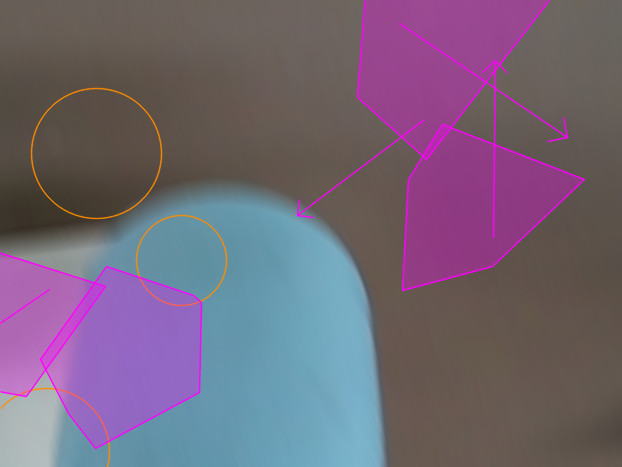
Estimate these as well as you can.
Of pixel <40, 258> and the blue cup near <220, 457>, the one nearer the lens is the blue cup near <220, 457>.
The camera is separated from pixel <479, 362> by 16.2 inches.
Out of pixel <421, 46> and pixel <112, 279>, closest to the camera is pixel <112, 279>.
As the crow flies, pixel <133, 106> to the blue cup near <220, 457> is 10.1 inches.
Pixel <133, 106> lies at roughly 13.9 inches from the camera.
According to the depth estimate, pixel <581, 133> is 15.0 inches from the camera.
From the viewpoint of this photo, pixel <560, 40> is 14.5 inches away.
